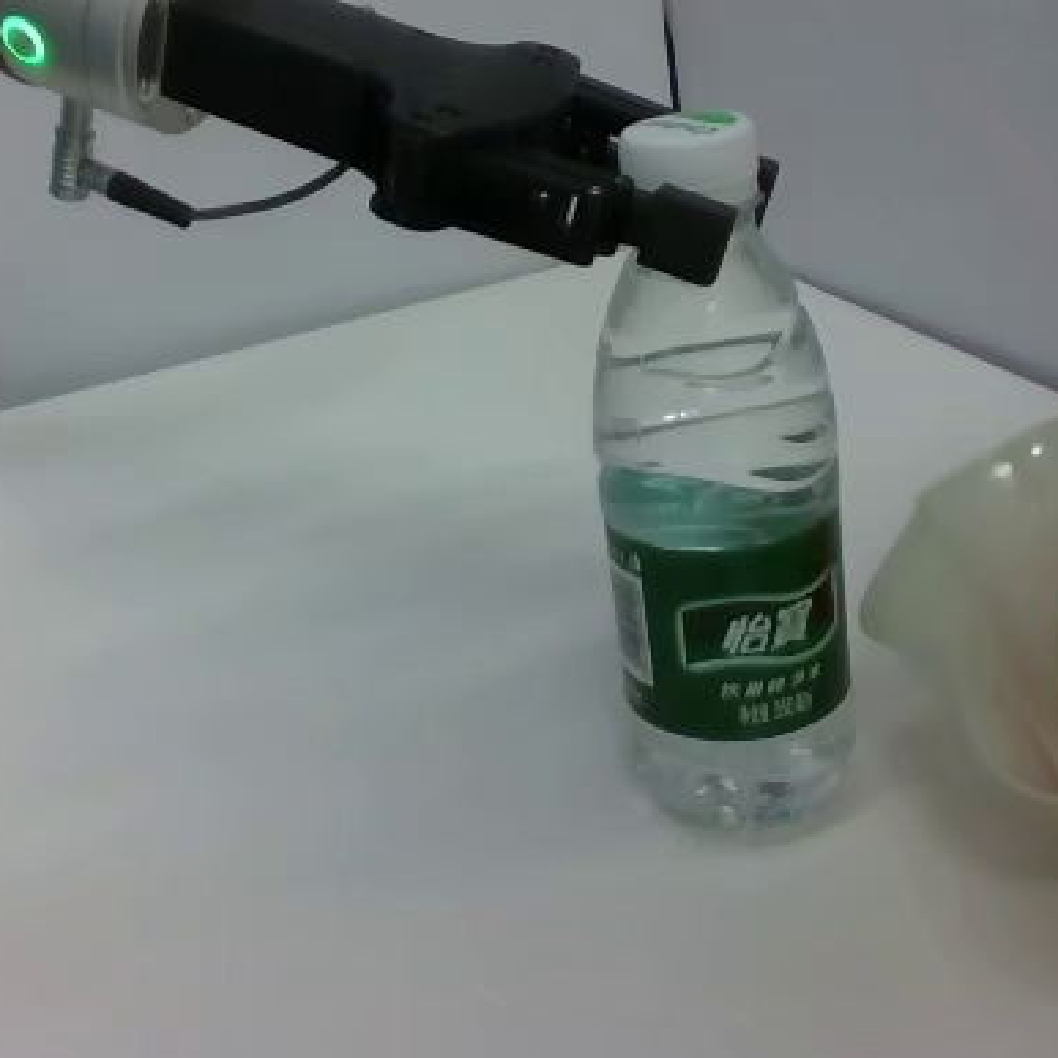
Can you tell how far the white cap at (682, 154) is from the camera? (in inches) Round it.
14 in.

